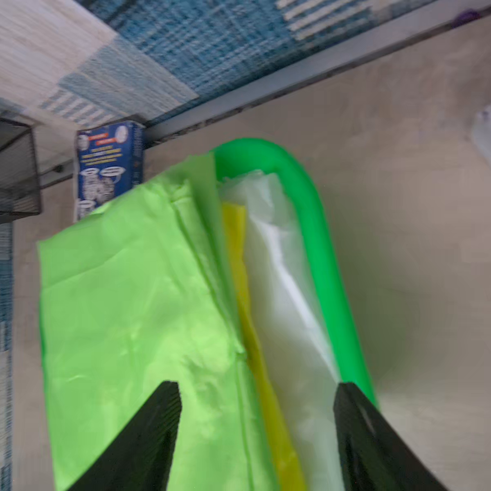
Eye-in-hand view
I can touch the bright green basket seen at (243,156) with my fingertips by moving 0.4 inches to the left, 2.1 inches up and 5.1 inches forward.
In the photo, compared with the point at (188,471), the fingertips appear higher.
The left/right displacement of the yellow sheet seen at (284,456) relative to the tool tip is 0.6 inches to the right.
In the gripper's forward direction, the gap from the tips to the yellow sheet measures 1.3 inches.
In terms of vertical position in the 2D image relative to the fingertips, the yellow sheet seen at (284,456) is further down.
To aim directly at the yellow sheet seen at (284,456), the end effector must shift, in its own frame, down.
